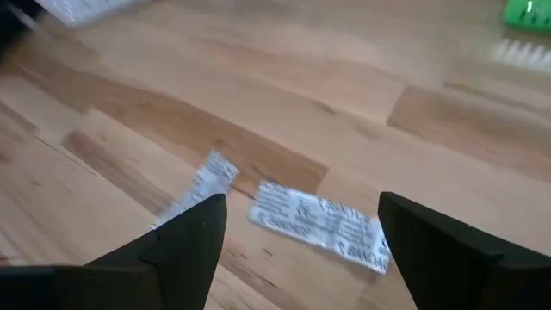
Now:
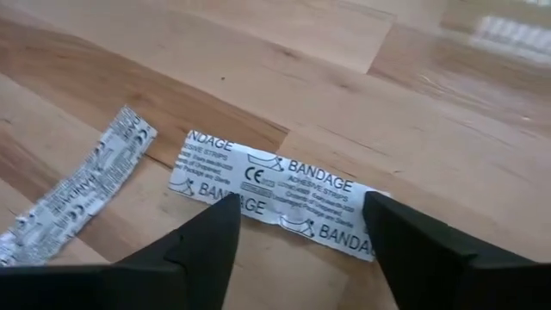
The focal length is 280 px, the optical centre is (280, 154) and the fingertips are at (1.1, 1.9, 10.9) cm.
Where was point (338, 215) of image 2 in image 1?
[361, 239]
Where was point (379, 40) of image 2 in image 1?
[395, 97]
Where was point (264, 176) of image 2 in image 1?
[310, 212]
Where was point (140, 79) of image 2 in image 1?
[219, 128]
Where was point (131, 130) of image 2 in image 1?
[220, 169]
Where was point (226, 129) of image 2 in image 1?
[285, 167]
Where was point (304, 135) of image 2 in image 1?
[340, 171]
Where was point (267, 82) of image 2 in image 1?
[312, 135]
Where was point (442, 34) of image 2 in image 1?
[447, 94]
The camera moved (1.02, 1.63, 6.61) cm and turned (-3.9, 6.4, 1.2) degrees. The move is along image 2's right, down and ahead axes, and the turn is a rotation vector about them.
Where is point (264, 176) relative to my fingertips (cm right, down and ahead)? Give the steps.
In image 1: (310, 212)
Lens distortion: small
Without the rotation = (310, 212) rotated by (3.9, -6.4, -1.2) degrees = (279, 192)
Parallax in y = 192 - 176 = 16 px
Pixels from centre = 192 - 154 = 38 px
Depth = (focal length * move down - pixels from centre * move ahead) / parallax = (280 * 1.63 - 38 * 6.61) / 16 = (456.4 - 251.18) / 16 = 205.22 / 16 = 12.8 cm
Right of the camera = (x - centre x) * depth / focal length = (264 - 280) * 12.8 / 280 = -0.7 cm
Down from the camera = (y - centre y) * depth / focal length = (176 - 154) * 12.8 / 280 = 1.0 cm
Offset = (right, down, depth) - fingertips = (-0.7, 1.0, 12.8) - (1.1, 1.9, 10.9) = (-1.8, -0.9, 1.9) cm
Between the fingers? no
